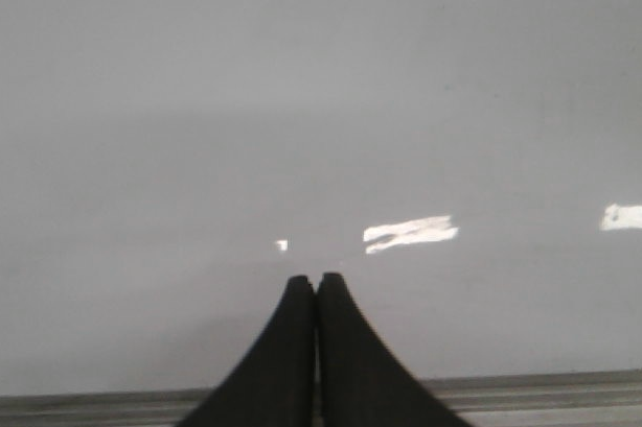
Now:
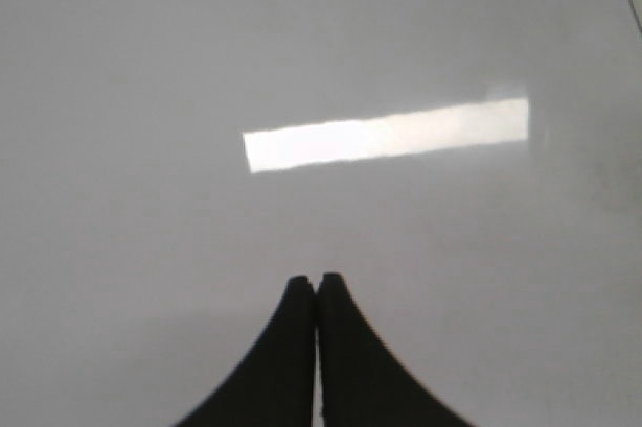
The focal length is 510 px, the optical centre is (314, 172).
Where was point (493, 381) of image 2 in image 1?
[476, 101]
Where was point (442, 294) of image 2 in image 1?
[427, 2]
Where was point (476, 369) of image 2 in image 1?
[458, 88]
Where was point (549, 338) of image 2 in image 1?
[550, 52]
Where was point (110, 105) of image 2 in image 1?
out of view
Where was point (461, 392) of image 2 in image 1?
[438, 113]
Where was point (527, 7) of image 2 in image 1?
out of view
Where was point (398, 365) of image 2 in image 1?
on the gripper
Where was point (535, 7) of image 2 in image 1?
out of view
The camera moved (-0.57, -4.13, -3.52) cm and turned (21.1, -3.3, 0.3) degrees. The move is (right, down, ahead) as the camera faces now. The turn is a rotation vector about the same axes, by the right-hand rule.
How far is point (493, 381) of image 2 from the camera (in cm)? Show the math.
Same point in image 1: (476, 101)
Lens distortion: small
Without the rotation = (476, 101) rotated by (-21.1, 3.3, -0.3) degrees = (512, 291)
Disparity in y = 291 - 381 = -90 px
Pixels from centre = 291 - 172 = 119 px
Depth = (focal length * move down - pixels from centre * move ahead) / disparity = (510 * (-4.13) - 119 * (-3.52)) / (-90) = (-2106.3 - (-418.88)) / (-90) = -1687.42 / (-90) = 18.7 cm
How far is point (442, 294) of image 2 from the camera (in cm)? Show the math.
Same point in image 1: (427, 2)
Lens distortion: small
Without the rotation = (427, 2) rotated by (-21.1, 3.3, -0.3) degrees = (452, 194)
Disparity in y = 194 - 294 = -100 px
Pixels from centre = 194 - 172 = 22 px
Depth = (focal length * move down - pixels from centre * move ahead) / disparity = (510 * (-4.13) - 22 * (-3.52)) / (-100) = (-2106.3 - (-77.44)) / (-100) = -2028.86 / (-100) = 20.3 cm
